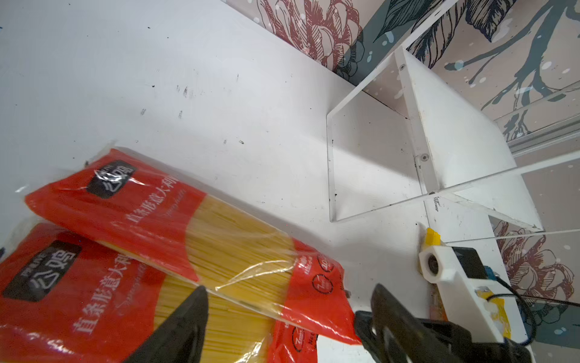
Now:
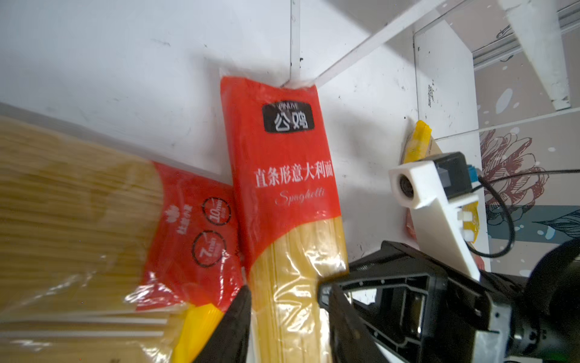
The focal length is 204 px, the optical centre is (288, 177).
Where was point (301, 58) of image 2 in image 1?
[335, 194]
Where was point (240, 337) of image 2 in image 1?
on the gripper
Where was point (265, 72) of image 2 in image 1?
[314, 208]
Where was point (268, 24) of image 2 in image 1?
[315, 177]
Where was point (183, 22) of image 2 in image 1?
[271, 188]
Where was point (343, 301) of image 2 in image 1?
on the gripper
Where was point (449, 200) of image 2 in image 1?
moved
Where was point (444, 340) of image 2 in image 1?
out of view
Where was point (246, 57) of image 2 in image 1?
[304, 201]
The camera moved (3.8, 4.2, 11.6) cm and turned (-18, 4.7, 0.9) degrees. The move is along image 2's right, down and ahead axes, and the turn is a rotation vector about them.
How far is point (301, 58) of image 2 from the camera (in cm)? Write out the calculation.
In image 1: (335, 194)
Lens distortion: small, but non-square pixels can throw off triangulation
Estimated depth ≈ 23.3 cm
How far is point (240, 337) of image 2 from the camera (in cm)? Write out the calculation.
In image 1: it moves with the camera, so can't triangulate
Estimated depth ≈ 7.5 cm
